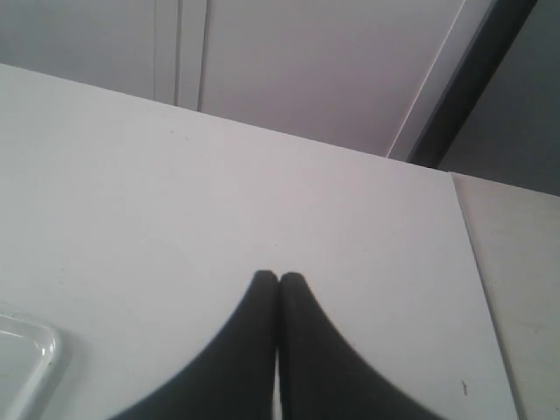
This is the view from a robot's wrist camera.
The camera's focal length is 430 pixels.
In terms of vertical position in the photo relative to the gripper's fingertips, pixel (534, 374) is further down.
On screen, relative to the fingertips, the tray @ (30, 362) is lower.
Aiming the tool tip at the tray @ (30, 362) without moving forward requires 211 millimetres left and 197 millimetres down.
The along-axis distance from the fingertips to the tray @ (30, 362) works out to 201 millimetres.
